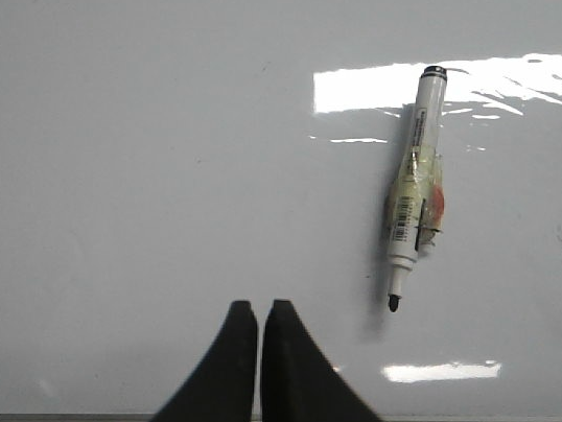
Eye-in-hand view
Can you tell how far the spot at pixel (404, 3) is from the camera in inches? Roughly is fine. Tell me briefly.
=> That's 13 inches.
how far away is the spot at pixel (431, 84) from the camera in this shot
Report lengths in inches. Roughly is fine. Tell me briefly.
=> The spot at pixel (431, 84) sits about 11 inches away.
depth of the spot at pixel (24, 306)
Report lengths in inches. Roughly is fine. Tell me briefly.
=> About 10 inches from the camera.
